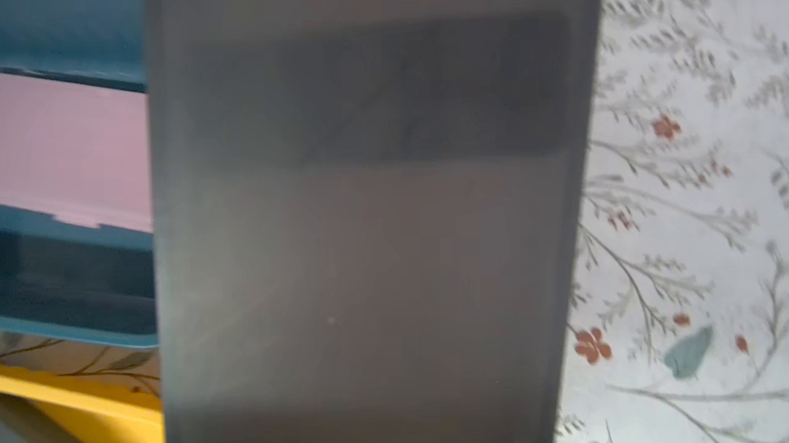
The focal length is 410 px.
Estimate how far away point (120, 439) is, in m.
0.235
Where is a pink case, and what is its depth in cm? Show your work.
Pixel: (29, 142)
Edges: (33, 210), (53, 80)
Apparent size = √((53 - 33)² + (210 - 80)²) = 132 px
Physical size ≈ 7.6 cm
Distance from the camera = focal length · physical size / apparent size = 410 · 7.6 / 132 = 23.6 cm
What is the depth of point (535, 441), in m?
0.071
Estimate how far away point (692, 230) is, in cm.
23.3
